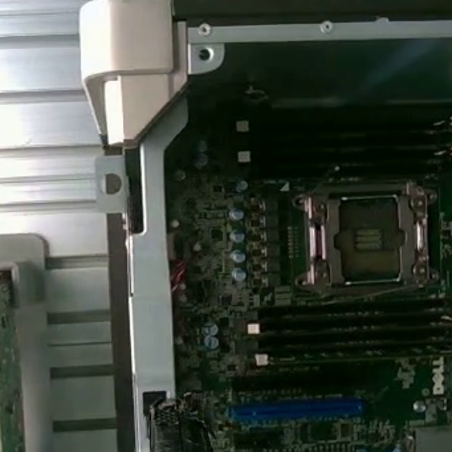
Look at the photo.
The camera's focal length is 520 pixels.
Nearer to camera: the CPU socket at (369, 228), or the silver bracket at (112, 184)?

The silver bracket

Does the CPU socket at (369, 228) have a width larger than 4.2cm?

Yep

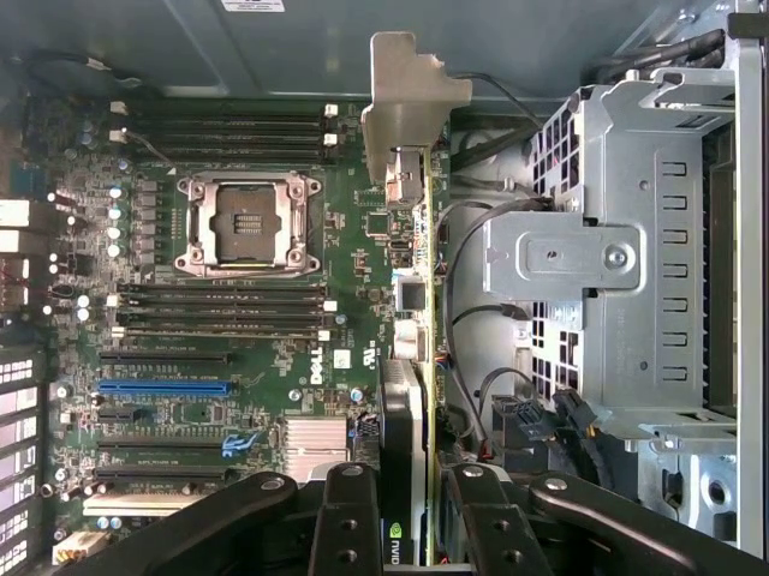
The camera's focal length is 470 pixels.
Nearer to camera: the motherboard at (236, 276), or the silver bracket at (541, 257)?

The silver bracket

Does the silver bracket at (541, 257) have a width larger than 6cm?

Nope

